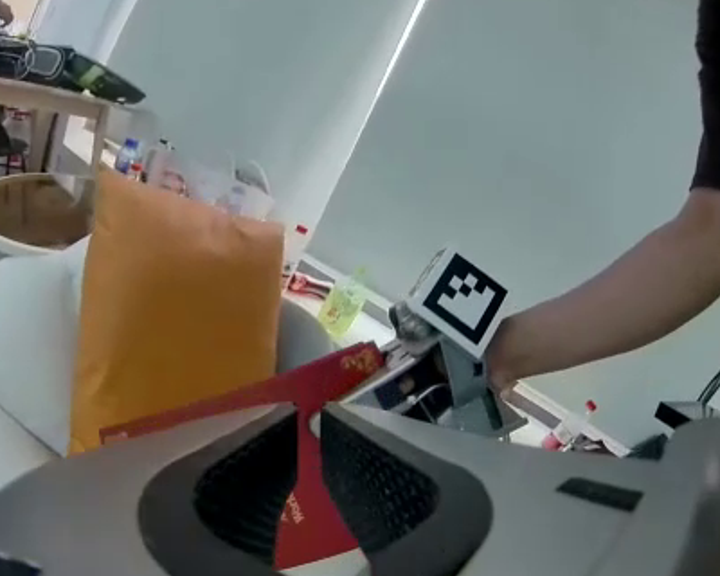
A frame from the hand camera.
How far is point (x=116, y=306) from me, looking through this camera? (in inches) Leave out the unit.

10.7

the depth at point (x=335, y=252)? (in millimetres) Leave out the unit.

935

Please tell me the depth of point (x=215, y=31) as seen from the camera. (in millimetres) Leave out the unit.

795

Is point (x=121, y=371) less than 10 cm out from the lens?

no

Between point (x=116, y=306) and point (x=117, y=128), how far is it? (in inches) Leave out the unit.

61.9

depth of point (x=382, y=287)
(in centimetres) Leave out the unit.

92.5

